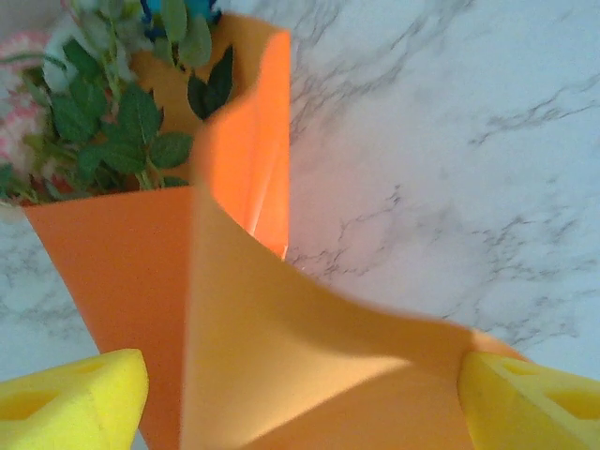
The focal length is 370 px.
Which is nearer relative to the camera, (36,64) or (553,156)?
(553,156)

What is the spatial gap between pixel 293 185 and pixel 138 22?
0.671 ft

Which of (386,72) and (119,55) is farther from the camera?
(119,55)

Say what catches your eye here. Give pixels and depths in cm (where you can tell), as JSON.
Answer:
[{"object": "paper", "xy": [123, 254]}, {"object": "leaves", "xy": [113, 123], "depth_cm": 32.6}]

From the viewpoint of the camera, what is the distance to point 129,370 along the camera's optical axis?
8.6 centimetres

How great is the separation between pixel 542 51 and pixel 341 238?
207 mm

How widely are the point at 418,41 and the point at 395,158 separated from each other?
0.097 m

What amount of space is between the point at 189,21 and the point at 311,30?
0.339 ft

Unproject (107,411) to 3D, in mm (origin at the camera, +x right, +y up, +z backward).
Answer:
(-41, -39, -77)

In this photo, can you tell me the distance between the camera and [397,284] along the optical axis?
0.299 metres

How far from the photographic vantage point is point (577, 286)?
26.4 centimetres

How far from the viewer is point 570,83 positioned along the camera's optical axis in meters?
0.268

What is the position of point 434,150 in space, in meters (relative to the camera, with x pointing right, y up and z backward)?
(0.107, 0.062, -0.293)

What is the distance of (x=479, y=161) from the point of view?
28.4cm

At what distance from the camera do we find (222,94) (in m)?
0.313

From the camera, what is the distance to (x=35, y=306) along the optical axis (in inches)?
15.89

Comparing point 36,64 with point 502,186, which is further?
point 36,64

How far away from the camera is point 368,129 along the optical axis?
1.009 feet
